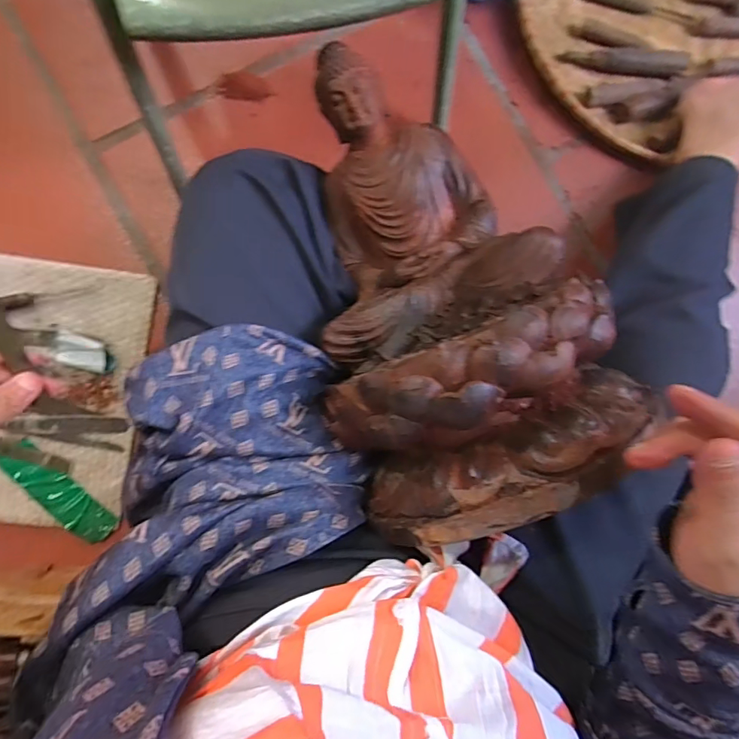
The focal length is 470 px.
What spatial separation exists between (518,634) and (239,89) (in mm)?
657

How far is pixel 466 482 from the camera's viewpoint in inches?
12.25

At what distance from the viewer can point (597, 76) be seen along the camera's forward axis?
0.63 metres

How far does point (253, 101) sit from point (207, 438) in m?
0.47

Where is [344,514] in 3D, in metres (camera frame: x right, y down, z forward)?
(-0.018, 0.102, 0.336)

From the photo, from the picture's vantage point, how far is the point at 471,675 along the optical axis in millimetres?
262

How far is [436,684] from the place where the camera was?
25.7cm

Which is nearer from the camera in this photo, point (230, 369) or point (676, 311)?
point (230, 369)

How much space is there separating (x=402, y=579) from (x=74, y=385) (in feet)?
1.50

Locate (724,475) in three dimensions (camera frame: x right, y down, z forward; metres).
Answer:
(0.156, 0.047, 0.209)

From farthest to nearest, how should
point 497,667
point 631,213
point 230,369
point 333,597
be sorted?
point 631,213 → point 230,369 → point 333,597 → point 497,667

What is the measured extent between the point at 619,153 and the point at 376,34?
33.9 cm

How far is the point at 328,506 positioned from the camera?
0.33 m

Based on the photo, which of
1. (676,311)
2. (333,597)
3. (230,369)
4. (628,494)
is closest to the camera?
(333,597)

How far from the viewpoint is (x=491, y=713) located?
9.68 inches

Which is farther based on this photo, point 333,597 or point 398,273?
point 398,273

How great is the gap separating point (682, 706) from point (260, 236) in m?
0.42

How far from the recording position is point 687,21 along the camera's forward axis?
630mm

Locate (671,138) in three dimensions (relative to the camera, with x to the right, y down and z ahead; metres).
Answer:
(0.387, -0.296, 0.608)

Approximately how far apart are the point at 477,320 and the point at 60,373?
0.49 metres

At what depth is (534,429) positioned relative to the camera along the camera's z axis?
1.049 feet

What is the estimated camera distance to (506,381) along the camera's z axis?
29.3cm

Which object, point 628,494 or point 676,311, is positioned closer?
point 628,494
